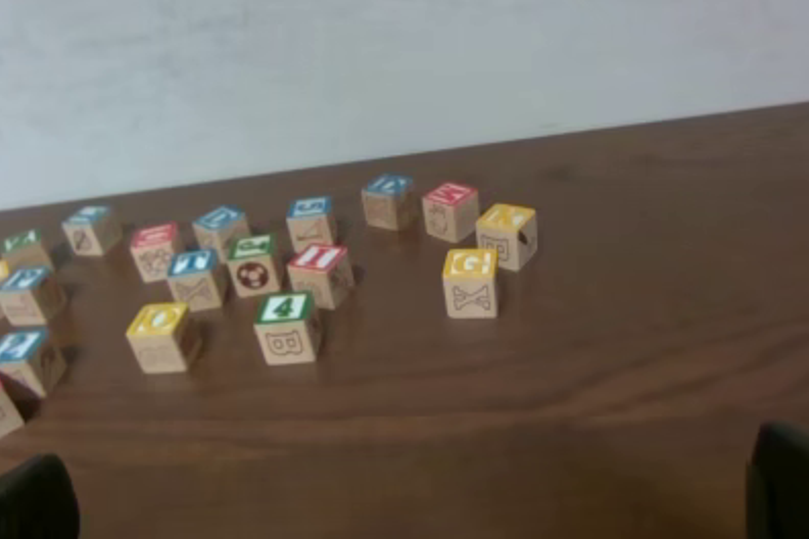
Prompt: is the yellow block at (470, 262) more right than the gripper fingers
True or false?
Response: true

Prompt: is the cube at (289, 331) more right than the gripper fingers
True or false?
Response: false

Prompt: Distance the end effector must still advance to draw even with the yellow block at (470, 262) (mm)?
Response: about 287mm

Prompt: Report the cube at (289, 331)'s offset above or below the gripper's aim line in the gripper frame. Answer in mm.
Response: 123mm down

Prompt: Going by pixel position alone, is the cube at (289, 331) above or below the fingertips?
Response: above

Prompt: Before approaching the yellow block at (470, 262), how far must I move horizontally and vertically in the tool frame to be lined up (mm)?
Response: 44mm right and 95mm down

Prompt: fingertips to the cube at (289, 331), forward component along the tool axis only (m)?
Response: about 0.253m

